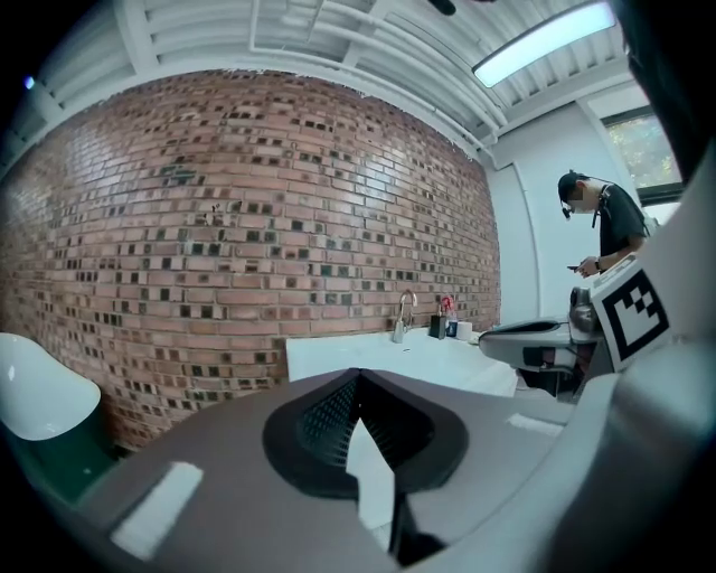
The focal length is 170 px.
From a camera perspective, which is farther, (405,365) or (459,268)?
(459,268)

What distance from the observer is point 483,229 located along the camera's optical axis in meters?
1.30

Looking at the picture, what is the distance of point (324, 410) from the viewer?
6.6cm

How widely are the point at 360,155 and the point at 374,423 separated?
1.08 metres

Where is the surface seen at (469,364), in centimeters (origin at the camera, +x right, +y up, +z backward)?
(43.1, -30.4, -54.8)

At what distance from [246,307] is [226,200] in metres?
0.45

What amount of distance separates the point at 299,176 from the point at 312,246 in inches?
13.55

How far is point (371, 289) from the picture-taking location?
80.6cm

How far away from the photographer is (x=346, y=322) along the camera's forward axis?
0.75 metres

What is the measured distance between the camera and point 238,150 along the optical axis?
551 mm

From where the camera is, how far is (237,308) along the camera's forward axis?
1.867 ft

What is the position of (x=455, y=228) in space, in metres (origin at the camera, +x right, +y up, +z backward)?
(0.722, 0.419, -1.104)

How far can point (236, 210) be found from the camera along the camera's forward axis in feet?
1.86

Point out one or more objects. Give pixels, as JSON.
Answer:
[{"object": "person", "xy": [604, 229]}]

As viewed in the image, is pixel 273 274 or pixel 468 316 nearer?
pixel 273 274

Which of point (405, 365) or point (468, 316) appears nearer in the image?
point (405, 365)

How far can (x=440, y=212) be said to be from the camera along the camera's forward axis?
1.04 meters

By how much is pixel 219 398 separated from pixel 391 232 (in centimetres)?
112.7
